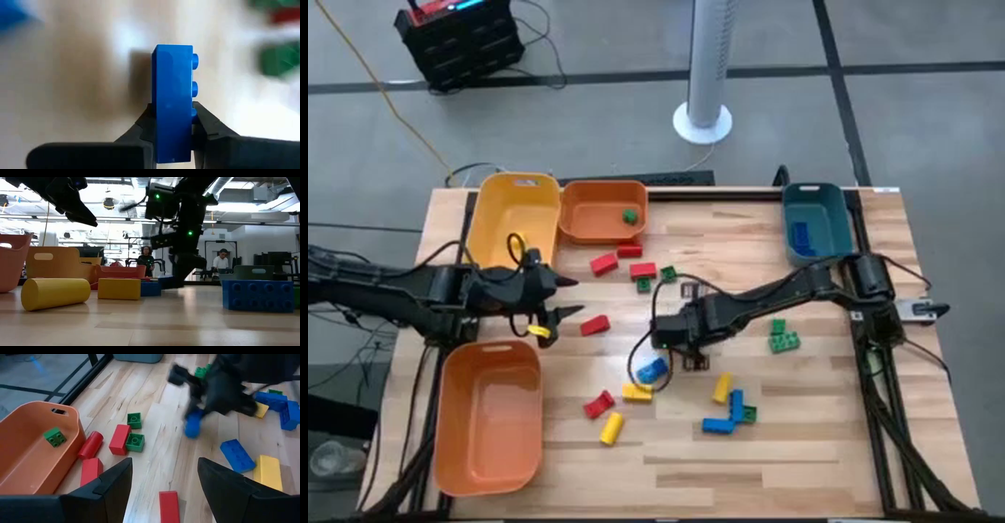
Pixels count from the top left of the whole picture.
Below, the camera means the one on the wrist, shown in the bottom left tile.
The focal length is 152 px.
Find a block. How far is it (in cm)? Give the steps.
Position in the image: (192, 425)
Edge pixels: (190, 438), (195, 409)
Size in the image = √((195 − 190)² + (438 − 409)²) = 29 px
True size ≈ 6.3 cm
Distance from the camera = focal length × true size ÷ size in the image = 152 × 6.3 ÷ 29 = 33.0 cm
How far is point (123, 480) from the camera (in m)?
0.083
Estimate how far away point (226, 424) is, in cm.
35.8
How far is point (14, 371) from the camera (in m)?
2.428
